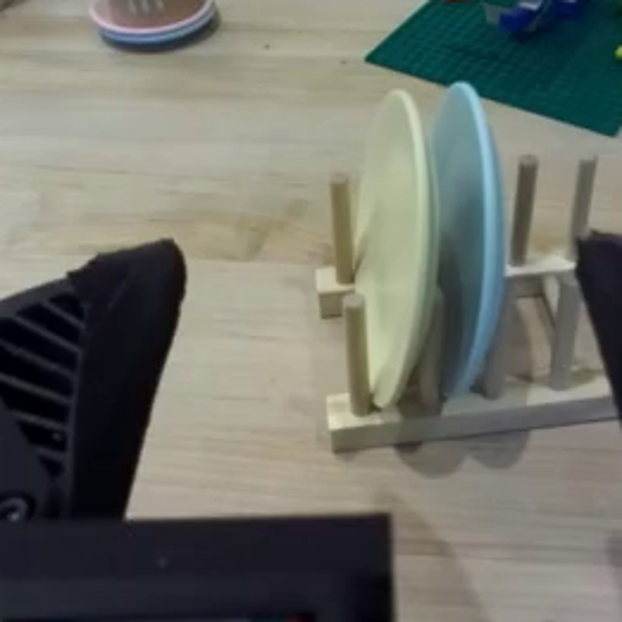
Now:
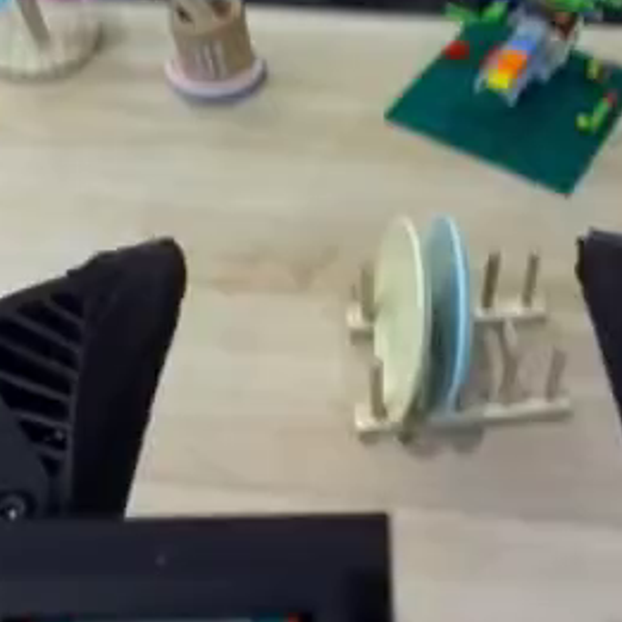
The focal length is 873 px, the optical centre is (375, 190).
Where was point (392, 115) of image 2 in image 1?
[375, 58]
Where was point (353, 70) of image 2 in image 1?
[327, 15]
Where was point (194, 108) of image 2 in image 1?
[125, 55]
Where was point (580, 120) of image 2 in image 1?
[620, 51]
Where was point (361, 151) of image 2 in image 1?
[336, 97]
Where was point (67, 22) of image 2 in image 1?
out of view
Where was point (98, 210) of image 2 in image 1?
out of view
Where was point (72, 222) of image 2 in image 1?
out of view
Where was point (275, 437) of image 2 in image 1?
[205, 450]
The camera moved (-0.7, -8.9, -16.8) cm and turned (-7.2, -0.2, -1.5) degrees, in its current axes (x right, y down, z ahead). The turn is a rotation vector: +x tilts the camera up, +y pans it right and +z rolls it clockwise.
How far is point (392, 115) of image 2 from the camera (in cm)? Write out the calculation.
In image 1: (375, 58)
Lens distortion: small
Corrected for the turn = (375, 58) rotated by (7.2, 0.2, 1.5) degrees = (383, -57)
Parallax in y = -57 − 115 = -172 px
Pixels from centre = -57 − 190 = -247 px
Depth = (focal length × move down − pixels from centre × move ahead) / parallax = (873 × (-8.9) − (-247) × (-16.8)) / (-172) = (-7769.7 − 4149.6) / (-172) = -11919.3 / (-172) = 69.3 cm
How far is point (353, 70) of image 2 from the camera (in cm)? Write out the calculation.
In image 1: (327, 15)
Lens distortion: small
Corrected for the turn = (327, 15) rotated by (7.2, 0.2, 1.5) degrees = (335, -104)
Parallax in y = -104 − 70 = -174 px
Pixels from centre = -104 − 190 = -294 px
Depth = (focal length × move down − pixels from centre × move ahead) / parallax = (873 × (-8.9) − (-294) × (-16.8)) / (-174) = (-7769.7 − 4939.2) / (-174) = -12708.9 / (-174) = 73.0 cm
